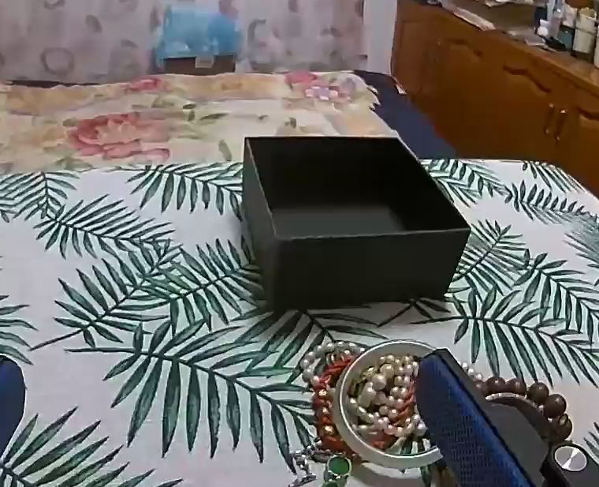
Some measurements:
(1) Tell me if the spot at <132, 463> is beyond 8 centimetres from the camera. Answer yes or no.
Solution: Yes
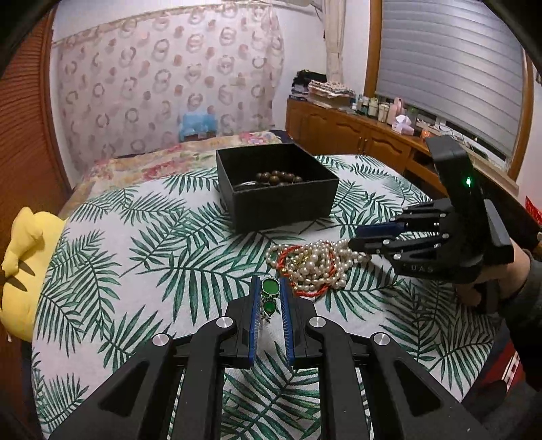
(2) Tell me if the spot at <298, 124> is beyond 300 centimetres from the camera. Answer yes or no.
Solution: No
